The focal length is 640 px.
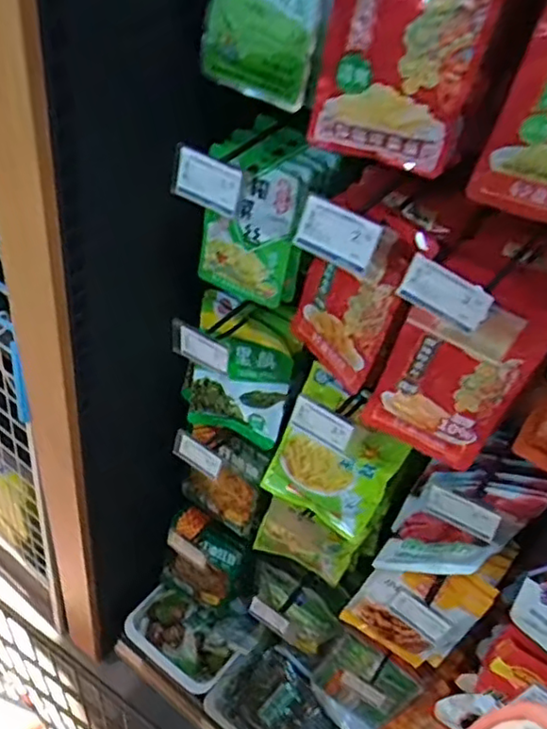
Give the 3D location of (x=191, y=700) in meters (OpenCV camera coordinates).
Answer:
(-0.162, 0.680, 1.198)

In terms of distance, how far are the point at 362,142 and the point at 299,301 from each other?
22.3 centimetres

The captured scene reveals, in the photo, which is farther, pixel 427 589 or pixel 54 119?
pixel 427 589

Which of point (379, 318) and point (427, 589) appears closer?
point (379, 318)

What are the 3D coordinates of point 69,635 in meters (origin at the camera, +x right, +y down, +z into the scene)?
(-0.477, 0.634, 1.380)

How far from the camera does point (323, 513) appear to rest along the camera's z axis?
0.821 meters

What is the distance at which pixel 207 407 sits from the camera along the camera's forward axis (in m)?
0.921

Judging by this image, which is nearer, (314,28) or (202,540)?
(314,28)

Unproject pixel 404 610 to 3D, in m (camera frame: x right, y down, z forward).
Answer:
(0.158, 0.298, 0.755)

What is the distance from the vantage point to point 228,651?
1.227 m

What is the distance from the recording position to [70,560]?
1.074 meters

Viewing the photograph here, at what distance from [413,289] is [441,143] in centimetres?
11.7

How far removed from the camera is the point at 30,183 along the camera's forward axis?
0.569 metres

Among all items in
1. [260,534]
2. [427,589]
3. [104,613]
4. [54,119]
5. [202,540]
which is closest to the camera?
[54,119]

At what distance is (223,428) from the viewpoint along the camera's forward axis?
3.039 ft

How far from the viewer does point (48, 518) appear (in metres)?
1.033

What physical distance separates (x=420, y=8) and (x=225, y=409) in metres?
0.531

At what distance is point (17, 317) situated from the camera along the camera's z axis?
0.716 m

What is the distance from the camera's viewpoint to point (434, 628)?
0.744 metres

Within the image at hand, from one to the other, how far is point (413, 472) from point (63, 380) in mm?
439

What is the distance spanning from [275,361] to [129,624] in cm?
72.1

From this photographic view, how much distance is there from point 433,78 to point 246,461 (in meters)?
0.564

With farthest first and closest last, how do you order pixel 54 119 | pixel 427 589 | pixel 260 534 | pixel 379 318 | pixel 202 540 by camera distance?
pixel 202 540, pixel 260 534, pixel 427 589, pixel 379 318, pixel 54 119
